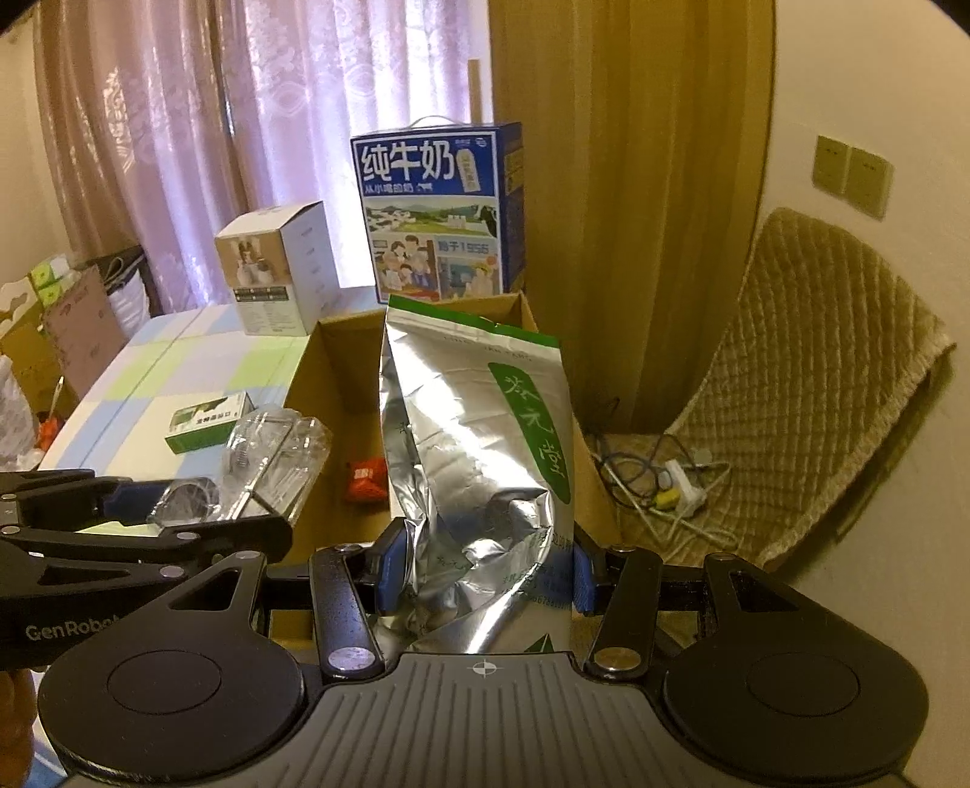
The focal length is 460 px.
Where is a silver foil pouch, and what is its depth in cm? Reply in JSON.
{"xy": [476, 414], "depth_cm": 12.6}
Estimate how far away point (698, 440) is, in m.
0.85
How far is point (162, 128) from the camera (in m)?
1.05
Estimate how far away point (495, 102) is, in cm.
56.3
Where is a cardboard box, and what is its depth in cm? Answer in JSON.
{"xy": [274, 253], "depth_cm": 55.6}
